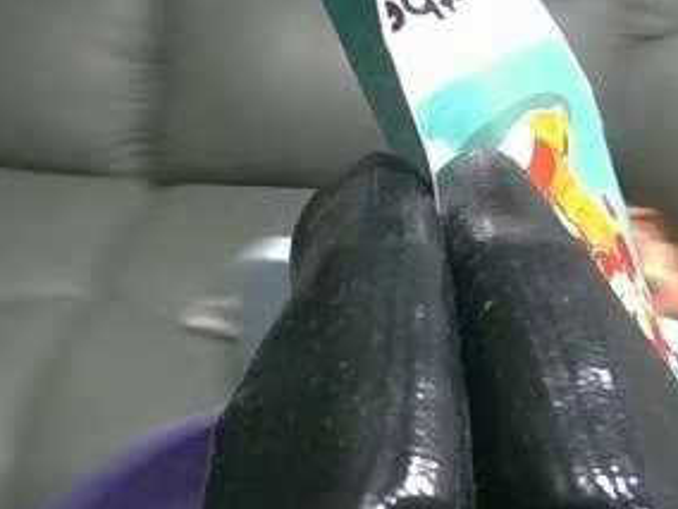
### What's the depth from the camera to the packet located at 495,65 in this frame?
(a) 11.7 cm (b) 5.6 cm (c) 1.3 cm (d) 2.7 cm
a

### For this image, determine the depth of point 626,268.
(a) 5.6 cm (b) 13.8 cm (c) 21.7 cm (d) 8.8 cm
b

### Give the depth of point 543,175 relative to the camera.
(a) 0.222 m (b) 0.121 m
b

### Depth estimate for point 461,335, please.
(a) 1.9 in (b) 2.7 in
b

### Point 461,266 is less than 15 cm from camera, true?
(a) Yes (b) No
a

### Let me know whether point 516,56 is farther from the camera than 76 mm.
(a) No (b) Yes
b

